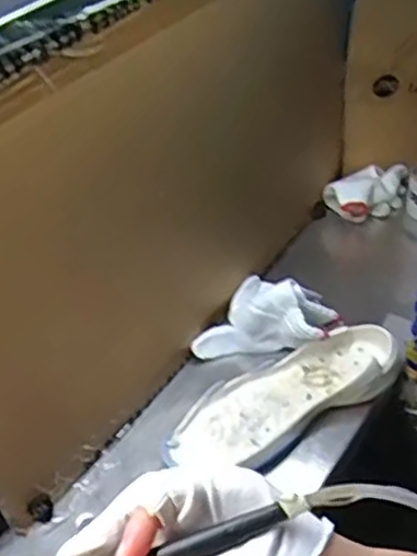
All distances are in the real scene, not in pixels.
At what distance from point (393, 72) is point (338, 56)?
0.075m

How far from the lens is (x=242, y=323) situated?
83.3cm

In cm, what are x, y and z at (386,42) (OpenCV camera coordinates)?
(23.0, -30.1, 95.0)

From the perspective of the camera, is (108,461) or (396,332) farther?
(396,332)

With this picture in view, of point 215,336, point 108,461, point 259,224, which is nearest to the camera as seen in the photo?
point 108,461

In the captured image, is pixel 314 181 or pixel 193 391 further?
pixel 314 181

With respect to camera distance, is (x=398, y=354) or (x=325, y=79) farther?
(x=325, y=79)

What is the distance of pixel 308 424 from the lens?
2.496ft

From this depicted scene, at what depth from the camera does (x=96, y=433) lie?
73.1 cm

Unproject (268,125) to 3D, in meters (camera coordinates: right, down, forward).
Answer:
(0.076, -0.189, 0.923)

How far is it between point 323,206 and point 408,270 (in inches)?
6.43

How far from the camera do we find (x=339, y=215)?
104.2 cm

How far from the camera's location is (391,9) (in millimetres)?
920

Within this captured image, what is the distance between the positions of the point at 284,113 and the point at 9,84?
1.579ft

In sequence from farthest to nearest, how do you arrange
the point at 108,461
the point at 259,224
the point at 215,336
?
the point at 259,224, the point at 215,336, the point at 108,461

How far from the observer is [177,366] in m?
0.832

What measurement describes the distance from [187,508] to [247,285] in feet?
1.943

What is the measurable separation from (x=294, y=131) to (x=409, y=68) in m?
0.169

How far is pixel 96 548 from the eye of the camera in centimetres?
33.7

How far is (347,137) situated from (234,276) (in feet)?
1.009

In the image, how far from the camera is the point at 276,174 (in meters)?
0.973

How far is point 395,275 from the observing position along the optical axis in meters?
1.078

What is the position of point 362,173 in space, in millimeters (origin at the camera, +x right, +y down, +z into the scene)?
(229, -153, 1074)
